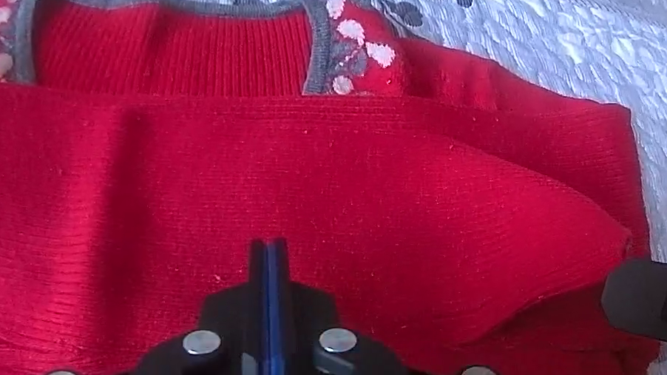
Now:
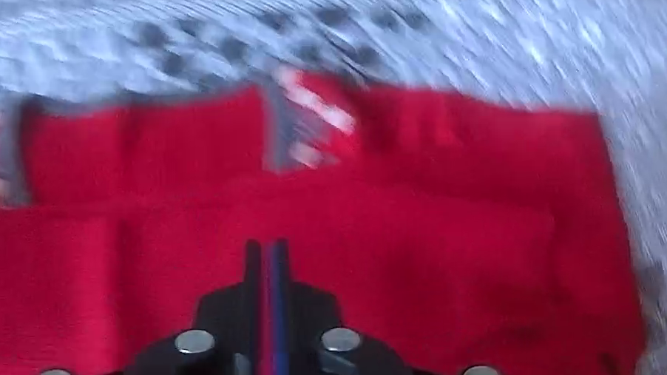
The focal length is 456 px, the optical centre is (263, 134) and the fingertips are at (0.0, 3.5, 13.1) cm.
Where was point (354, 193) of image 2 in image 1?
[389, 132]
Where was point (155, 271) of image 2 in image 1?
[164, 173]
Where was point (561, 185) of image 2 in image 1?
[592, 169]
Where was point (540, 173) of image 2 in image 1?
[572, 153]
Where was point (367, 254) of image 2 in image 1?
[397, 194]
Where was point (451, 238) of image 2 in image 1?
[482, 196]
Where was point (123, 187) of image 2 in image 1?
[140, 82]
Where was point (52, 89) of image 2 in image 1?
out of view
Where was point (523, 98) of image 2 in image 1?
[558, 87]
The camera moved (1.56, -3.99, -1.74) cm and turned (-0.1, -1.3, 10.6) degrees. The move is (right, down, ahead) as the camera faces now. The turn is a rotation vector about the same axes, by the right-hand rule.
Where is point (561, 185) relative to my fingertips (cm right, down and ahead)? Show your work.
Match in image 1: (592, 169)
Lens distortion: too large to triangulate
Estimated depth ~ 20.1 cm
Right of the camera ~ 15.6 cm
Down from the camera ~ 2.7 cm
Offset = (right, down, depth) - fingertips = (15.6, 2.7, 20.1) - (0.0, 3.5, 13.1) = (15.6, -0.8, 7.0) cm
If I closed now, would that point be between the fingertips? no
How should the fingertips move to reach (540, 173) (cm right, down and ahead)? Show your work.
Match in image 1: (572, 153)
Lens distortion: too large to triangulate
Estimated depth ~ 20.6 cm
Right of the camera ~ 14.4 cm
Down from the camera ~ 2.0 cm
Offset = (right, down, depth) - fingertips = (14.4, 2.0, 20.6) - (0.0, 3.5, 13.1) = (14.4, -1.5, 7.5) cm
If I closed now, would that point be between the fingertips? no
